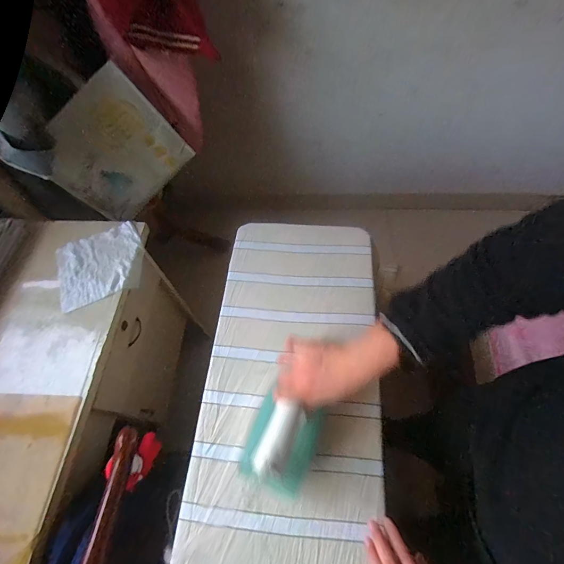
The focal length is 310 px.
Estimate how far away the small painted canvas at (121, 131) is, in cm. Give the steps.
Edge pixels: (66, 104), (157, 194)
Real span ≈ 33.9 cm
Apparent span = √((157 − 66)² + (194 − 104)²) = 128 px
Depth = focal length × real span ÷ apparent span = 310 × 33.9 ÷ 128 = 82.1 cm
